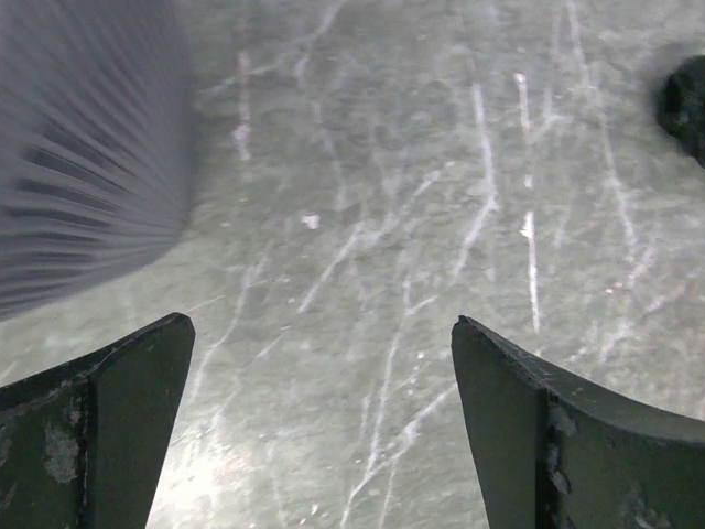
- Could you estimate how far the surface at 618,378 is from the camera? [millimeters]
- Somewhere near 411 millimeters.
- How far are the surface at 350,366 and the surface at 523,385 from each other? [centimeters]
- Around 28.5 centimeters.
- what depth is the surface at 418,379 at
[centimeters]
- Looks like 37.9 centimeters.
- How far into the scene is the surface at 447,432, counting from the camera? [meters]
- Maybe 0.384 meters.
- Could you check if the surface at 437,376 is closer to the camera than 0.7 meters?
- yes
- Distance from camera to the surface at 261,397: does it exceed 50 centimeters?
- no
